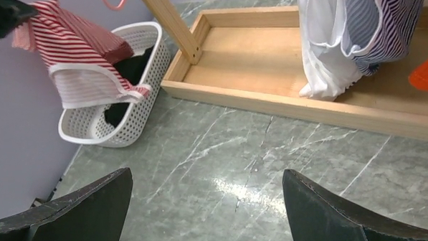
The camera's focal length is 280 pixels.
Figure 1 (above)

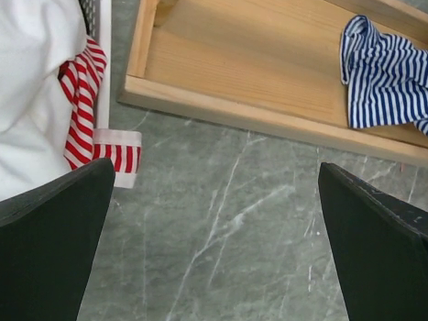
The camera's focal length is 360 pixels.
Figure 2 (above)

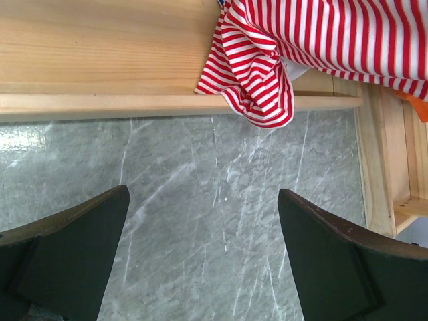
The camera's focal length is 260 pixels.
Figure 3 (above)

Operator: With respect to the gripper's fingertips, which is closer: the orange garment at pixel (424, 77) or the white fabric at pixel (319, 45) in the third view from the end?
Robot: the white fabric
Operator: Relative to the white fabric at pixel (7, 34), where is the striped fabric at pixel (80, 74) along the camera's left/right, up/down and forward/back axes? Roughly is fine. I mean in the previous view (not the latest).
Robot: right: 2 cm, then down: 1 cm, then forward: 6 cm
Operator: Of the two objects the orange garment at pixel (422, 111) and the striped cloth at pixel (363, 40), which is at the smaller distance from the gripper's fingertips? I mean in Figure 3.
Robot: the striped cloth
